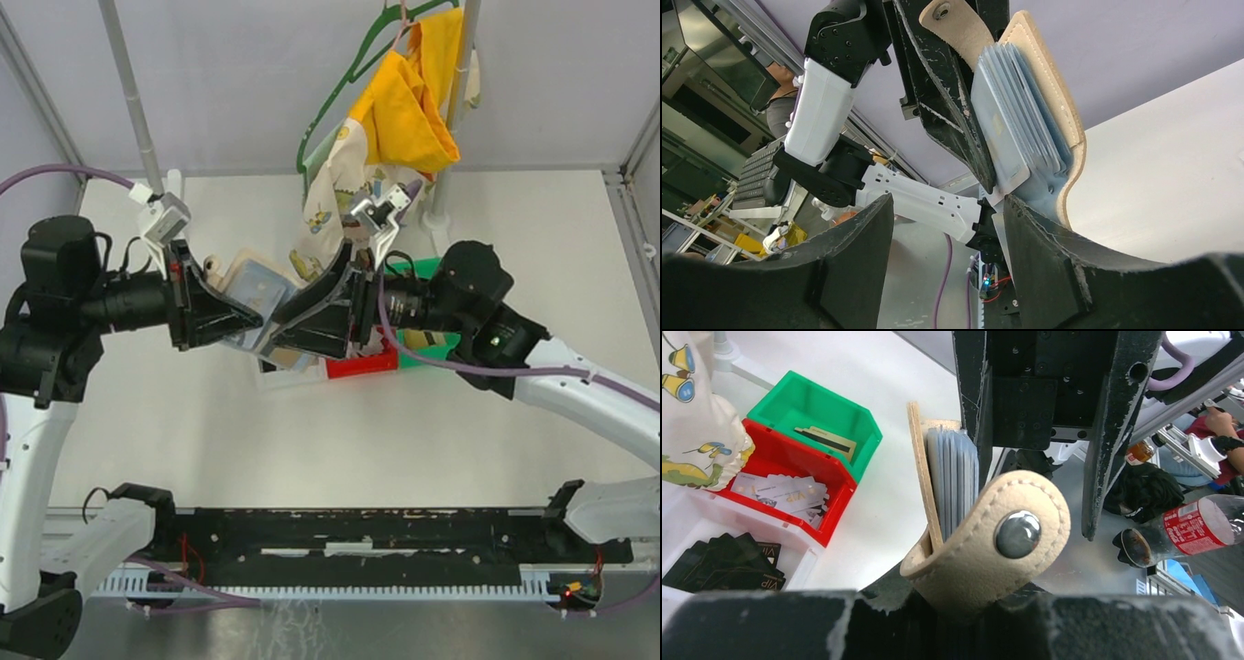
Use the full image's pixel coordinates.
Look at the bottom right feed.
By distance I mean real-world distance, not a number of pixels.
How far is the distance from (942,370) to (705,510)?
0.614 meters

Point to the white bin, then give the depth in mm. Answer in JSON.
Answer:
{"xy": [751, 523], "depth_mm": 389}

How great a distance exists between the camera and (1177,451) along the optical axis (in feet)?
4.113

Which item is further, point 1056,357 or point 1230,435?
point 1230,435

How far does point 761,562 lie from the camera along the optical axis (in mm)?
408

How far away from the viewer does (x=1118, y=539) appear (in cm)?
76.7

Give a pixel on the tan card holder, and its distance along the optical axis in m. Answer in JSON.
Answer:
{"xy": [985, 543], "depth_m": 0.064}

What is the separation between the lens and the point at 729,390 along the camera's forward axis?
1.663 feet

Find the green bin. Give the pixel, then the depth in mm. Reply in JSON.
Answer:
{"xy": [868, 444], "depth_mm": 535}

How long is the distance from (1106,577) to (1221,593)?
2719mm

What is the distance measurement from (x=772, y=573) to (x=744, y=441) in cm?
18.7

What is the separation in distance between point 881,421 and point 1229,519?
28.90 inches

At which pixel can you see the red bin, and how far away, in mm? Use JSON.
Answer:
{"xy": [833, 506], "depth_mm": 454}

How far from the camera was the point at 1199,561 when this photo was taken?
8.523 ft

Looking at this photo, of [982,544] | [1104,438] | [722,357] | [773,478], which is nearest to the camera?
[982,544]

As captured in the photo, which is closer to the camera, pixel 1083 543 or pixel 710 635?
pixel 710 635

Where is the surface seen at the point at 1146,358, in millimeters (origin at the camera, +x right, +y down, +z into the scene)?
(87, -63, 135)

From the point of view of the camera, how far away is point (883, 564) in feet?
1.624

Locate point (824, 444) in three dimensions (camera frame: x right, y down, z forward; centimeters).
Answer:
(-23.9, -9.4, 53.2)

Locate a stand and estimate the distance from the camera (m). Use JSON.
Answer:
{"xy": [720, 352], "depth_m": 0.504}

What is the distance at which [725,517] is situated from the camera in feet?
1.286

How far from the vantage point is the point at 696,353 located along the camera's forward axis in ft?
0.785
